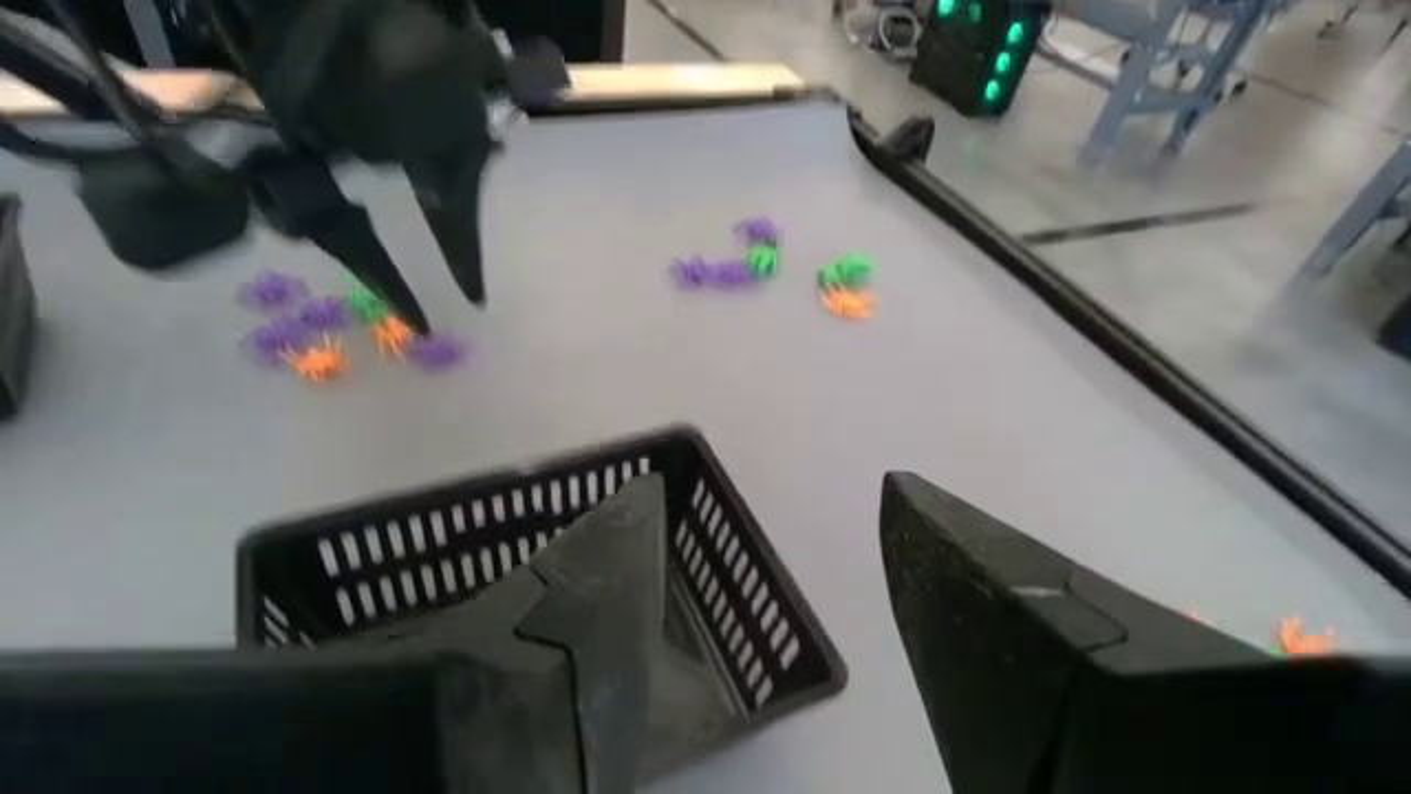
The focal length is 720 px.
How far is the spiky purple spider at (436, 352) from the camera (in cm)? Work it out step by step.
Actual size ≈ 2.8 cm
Opposite edges: (406, 352), (466, 352)
Apparent size = 466 − 406 = 60 px
Depth = focal length × actual size / apparent size = 720 × 2.8 / 60 = 33.6 cm
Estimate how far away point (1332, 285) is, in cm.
250.0
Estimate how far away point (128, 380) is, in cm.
30.9
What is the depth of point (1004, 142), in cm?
308.1
